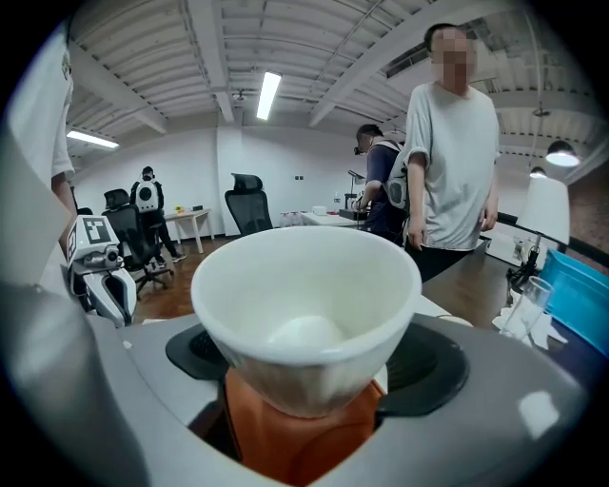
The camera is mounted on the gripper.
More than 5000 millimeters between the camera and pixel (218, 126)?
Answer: No.
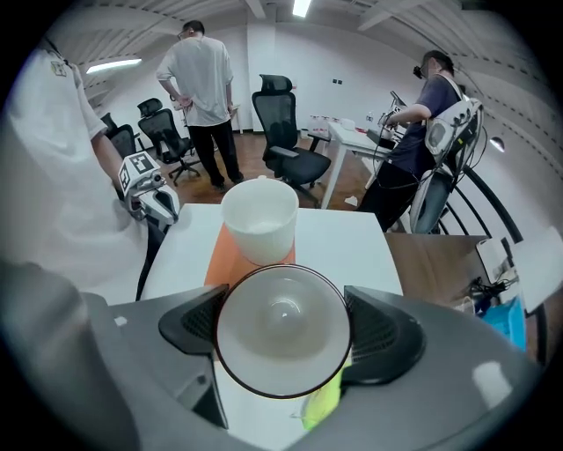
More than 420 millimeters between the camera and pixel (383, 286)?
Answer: No.
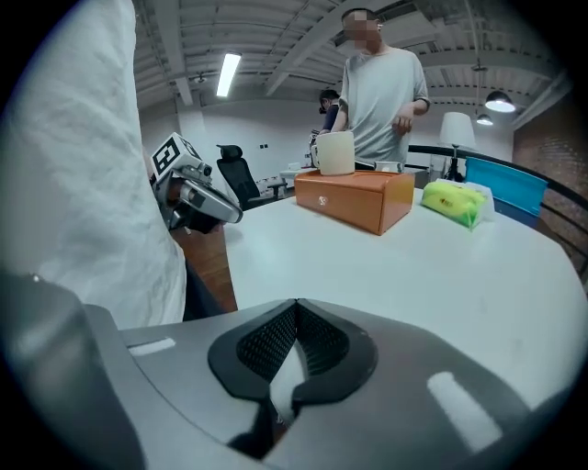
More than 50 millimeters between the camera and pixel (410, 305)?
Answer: Yes.
